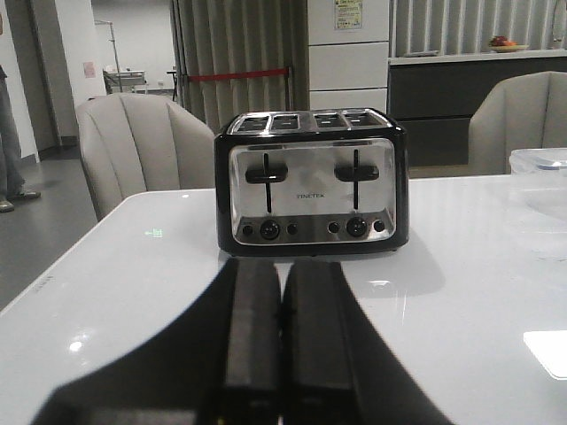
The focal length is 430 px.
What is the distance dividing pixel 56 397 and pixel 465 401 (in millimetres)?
362

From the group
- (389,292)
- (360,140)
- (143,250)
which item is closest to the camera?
(389,292)

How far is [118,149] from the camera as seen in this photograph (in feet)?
4.842

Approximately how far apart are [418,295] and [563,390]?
0.167m

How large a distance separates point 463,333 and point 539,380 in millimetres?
76

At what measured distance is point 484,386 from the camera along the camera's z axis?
1.180 feet

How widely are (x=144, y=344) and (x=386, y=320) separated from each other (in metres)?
0.409

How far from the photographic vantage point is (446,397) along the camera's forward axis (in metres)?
0.351

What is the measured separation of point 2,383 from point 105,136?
1162 mm

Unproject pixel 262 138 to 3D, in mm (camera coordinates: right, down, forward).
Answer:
(-27, -69, 552)

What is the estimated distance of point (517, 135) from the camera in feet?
5.383

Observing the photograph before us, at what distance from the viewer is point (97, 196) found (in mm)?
1404

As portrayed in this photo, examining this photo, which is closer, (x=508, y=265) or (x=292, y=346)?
(x=292, y=346)

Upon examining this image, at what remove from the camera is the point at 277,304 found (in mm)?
97

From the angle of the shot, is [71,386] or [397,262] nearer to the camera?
[71,386]

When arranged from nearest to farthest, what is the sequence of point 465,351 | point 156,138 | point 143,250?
point 465,351, point 143,250, point 156,138

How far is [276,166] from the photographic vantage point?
556mm

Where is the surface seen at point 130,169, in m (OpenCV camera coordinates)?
(-0.533, -0.081, 1.514)

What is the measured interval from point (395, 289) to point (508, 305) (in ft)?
0.383

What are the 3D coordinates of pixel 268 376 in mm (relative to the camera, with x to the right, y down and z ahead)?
(-3, 31, 74)

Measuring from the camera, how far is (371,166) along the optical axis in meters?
0.552

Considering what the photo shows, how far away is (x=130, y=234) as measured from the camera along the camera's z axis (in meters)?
0.714

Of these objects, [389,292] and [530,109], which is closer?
[389,292]
